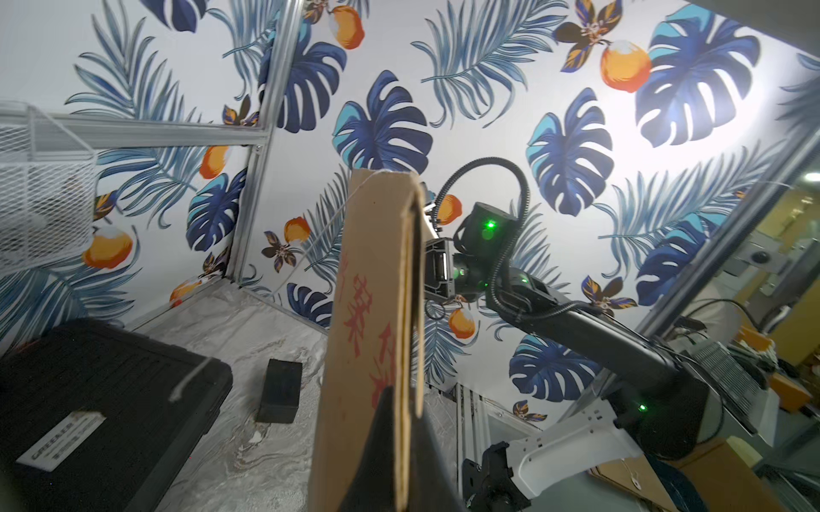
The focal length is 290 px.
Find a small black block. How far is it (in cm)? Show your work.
Pixel: (283, 376)
Edge pixels: (263, 388), (299, 396)
Apparent size = sqrt((299 - 263)^2 + (396 - 388)^2) = 37 px
Actual size ≈ 6.9 cm
Depth = focal length * actual size / apparent size = 290 * 6.9 / 37 = 54.1 cm
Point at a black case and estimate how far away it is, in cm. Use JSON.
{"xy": [92, 367], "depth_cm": 43.0}
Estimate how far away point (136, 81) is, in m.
0.426
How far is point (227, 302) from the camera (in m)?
0.748
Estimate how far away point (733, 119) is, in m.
0.541
